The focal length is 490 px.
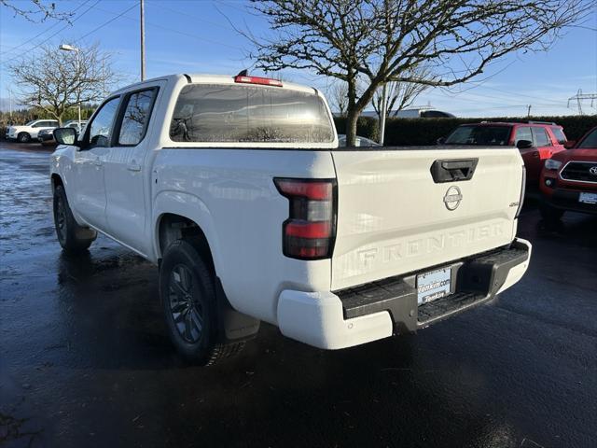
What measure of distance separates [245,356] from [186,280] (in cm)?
69

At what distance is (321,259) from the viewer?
2.36 meters

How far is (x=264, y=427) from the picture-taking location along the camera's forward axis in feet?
8.63

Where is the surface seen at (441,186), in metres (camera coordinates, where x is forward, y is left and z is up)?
(2.81, -0.83, 0.22)

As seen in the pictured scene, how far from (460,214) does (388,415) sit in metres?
1.27

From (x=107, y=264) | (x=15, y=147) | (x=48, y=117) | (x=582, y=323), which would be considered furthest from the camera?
(x=48, y=117)

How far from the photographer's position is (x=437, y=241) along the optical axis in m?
2.93

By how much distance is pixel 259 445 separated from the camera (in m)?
2.48

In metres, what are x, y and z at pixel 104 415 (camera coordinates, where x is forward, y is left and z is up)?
(2.72, 1.08, -1.07)

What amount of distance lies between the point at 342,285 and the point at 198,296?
1.04m

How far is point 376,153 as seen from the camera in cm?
247

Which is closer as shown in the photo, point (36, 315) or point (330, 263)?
point (330, 263)

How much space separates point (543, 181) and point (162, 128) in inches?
281

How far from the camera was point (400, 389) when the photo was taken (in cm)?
304

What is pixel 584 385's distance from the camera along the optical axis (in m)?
3.08

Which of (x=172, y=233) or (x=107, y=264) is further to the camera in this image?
(x=107, y=264)

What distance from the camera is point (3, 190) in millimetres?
12039

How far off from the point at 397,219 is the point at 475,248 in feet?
2.89

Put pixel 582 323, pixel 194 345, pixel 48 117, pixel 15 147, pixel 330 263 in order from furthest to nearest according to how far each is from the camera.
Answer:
pixel 48 117, pixel 15 147, pixel 582 323, pixel 194 345, pixel 330 263

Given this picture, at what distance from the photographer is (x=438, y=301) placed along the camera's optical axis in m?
2.97

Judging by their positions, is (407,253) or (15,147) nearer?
(407,253)

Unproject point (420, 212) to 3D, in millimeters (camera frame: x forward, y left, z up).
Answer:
(2736, -684, 65)

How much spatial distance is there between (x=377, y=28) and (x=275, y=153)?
32.7 ft
